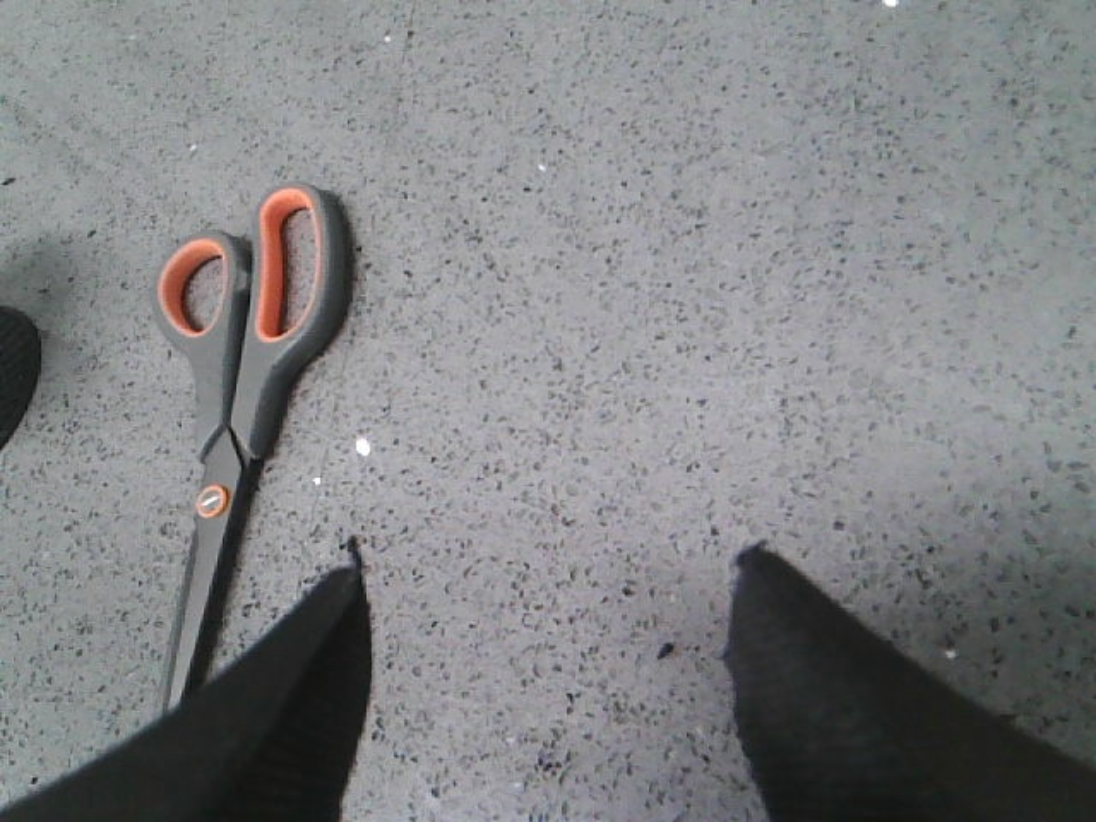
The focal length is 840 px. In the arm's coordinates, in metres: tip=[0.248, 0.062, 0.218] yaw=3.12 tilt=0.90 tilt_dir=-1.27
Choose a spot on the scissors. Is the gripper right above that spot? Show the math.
Scissors: at (245, 358)
Where the gripper would land: (720, 704)
Gap right in the picture ≈ -0.144 m
Gap up in the picture ≈ 0.119 m
Picture right, in the arm's axes = (cos(yaw), sin(yaw)) = (cos(3.12), sin(3.12)) = (-1.000, 0.022)
Picture up, in the arm's axes = (-sin(yaw), cos(yaw)) = (-0.022, -1.000)
Move = gap right · picture right + gap up · picture up = -0.144 · (-1.000, 0.022) + 0.119 · (-0.022, -1.000) = (0.141, -0.122) m
New position = tip + move = (0.248, 0.062) + (0.141, -0.122) = (0.389, -0.060) m
Length of the move = √(0.141² + (-0.122)²) = 0.186 m
Lined up (within 0.02 m)? 0.186 ≥ 0.02, so no
